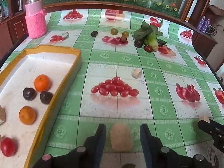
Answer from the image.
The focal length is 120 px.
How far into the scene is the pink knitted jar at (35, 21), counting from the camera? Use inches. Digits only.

10.3

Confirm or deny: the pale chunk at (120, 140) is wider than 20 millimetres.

Yes

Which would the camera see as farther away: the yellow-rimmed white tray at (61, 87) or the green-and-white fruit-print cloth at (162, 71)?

green-and-white fruit-print cloth

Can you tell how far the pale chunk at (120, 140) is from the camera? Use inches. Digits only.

7.1

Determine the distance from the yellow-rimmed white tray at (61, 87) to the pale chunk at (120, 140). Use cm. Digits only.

12.6

